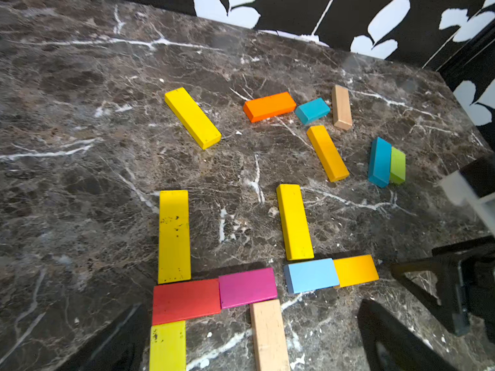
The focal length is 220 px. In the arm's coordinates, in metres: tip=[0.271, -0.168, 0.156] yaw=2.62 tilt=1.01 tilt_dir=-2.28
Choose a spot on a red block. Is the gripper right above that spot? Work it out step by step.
Red block: pixel (184, 301)
Going straight down, the gripper lands at: (210, 314)
Offset right in the image ~ -0.024 m
Offset up in the image ~ 0.010 m
Image right, in the arm's axes = (cos(yaw), sin(yaw)) = (cos(2.62), sin(2.62)) = (-0.867, 0.498)
Image up, in the arm's axes = (-sin(yaw), cos(yaw)) = (-0.498, -0.867)
Move = offset right * image right + offset up * image up = -0.024 * (-0.867, 0.498) + 0.010 * (-0.498, -0.867) = (0.016, -0.021) m
Target = tip + move = (0.271, -0.168) + (0.016, -0.021) = (0.287, -0.189) m
Distance to move = sqrt(0.016**2 + (-0.021)**2) = 0.026 m
Lined up (within 0.02 m)? 0.026 >= 0.02, so no
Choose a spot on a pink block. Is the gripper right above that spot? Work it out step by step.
Pink block: pixel (246, 287)
Going straight down, the gripper lands at: (210, 314)
Offset right in the image ~ 0.035 m
Offset up in the image ~ 0.022 m
Image right, in the arm's axes = (cos(yaw), sin(yaw)) = (cos(2.62), sin(2.62)) = (-0.867, 0.498)
Image up, in the arm's axes = (-sin(yaw), cos(yaw)) = (-0.498, -0.867)
Move = offset right * image right + offset up * image up = 0.035 * (-0.867, 0.498) + 0.022 * (-0.498, -0.867) = (-0.041, -0.002) m
Target = tip + move = (0.271, -0.168) + (-0.041, -0.002) = (0.230, -0.170) m
Distance to move = sqrt((-0.041)**2 + (-0.002)**2) = 0.041 m
Lined up (within 0.02 m)? 0.041 >= 0.02, so no
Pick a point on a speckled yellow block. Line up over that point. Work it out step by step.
Speckled yellow block: pixel (169, 352)
Going straight down, the gripper lands at: (210, 314)
Offset right in the image ~ -0.031 m
Offset up in the image ~ -0.026 m
Image right, in the arm's axes = (cos(yaw), sin(yaw)) = (cos(2.62), sin(2.62)) = (-0.867, 0.498)
Image up, in the arm's axes = (-sin(yaw), cos(yaw)) = (-0.498, -0.867)
Move = offset right * image right + offset up * image up = -0.031 * (-0.867, 0.498) + (-0.026) * (-0.498, -0.867) = (0.040, 0.007) m
Target = tip + move = (0.271, -0.168) + (0.040, 0.007) = (0.311, -0.161) m
Distance to move = sqrt(0.040**2 + 0.007**2) = 0.041 m
Already lined up (within 0.02 m)? 0.041 >= 0.02, so no
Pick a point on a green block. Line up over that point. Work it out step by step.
Green block: pixel (398, 157)
Going straight down, the gripper lands at: (210, 314)
Offset right in the image ~ 0.314 m
Offset up in the image ~ 0.231 m
Image right, in the arm's axes = (cos(yaw), sin(yaw)) = (cos(2.62), sin(2.62)) = (-0.867, 0.498)
Image up, in the arm's axes = (-sin(yaw), cos(yaw)) = (-0.498, -0.867)
Move = offset right * image right + offset up * image up = 0.314 * (-0.867, 0.498) + 0.231 * (-0.498, -0.867) = (-0.387, -0.044) m
Target = tip + move = (0.271, -0.168) + (-0.387, -0.044) = (-0.116, -0.212) m
Distance to move = sqrt((-0.387)**2 + (-0.044)**2) = 0.389 m
Already lined up (within 0.02 m)? 0.389 >= 0.02, so no
